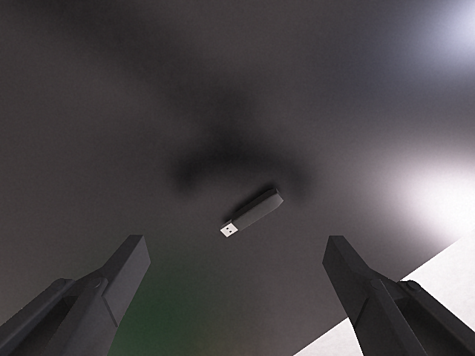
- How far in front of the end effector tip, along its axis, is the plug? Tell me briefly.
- Still 1.1 in.
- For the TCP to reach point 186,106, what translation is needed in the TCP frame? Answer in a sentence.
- The fingertips need to go 1.2 in left, 3.0 in up and 1.7 in forward.
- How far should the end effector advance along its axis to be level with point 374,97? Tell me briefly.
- 1.5 in ahead.
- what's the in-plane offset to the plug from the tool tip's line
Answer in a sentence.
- It needs 0.5 in right and 0.3 in up.
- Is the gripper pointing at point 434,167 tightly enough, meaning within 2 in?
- no
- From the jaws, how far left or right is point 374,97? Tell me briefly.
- For point 374,97: 3.2 in right.
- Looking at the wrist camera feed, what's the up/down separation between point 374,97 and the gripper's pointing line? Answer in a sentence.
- Go 3.2 in up.
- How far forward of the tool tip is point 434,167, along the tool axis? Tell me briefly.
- 1.4 in in the pointing direction.
